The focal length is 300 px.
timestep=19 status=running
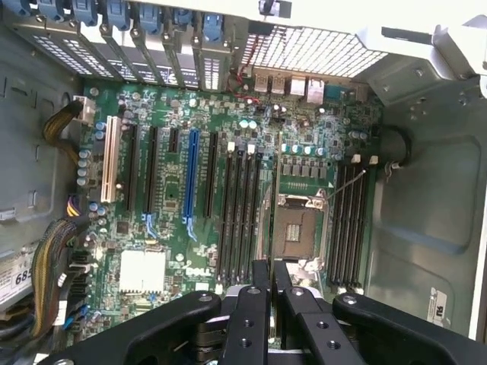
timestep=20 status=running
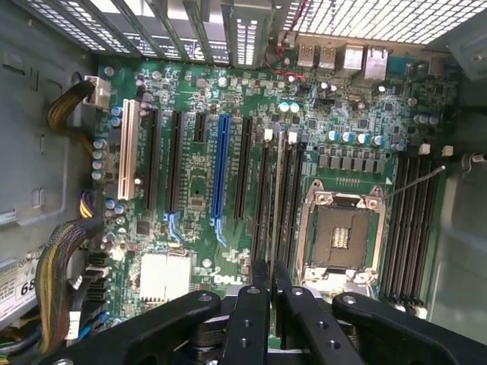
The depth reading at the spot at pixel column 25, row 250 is 20.6 cm.
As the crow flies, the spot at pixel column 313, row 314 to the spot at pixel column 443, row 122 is 25.9 cm.
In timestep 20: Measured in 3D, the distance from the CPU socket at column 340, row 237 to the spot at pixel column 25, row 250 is 25.1 cm.
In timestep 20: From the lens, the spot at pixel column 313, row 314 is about 9.1 cm away.
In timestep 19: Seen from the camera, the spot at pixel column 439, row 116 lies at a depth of 24.8 cm.
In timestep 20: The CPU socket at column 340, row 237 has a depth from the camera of 27.6 cm.
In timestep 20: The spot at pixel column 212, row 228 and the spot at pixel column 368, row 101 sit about 18.0 cm from each other.
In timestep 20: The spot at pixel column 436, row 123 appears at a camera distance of 26.8 cm.
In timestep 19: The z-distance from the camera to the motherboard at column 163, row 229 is 31.6 cm.
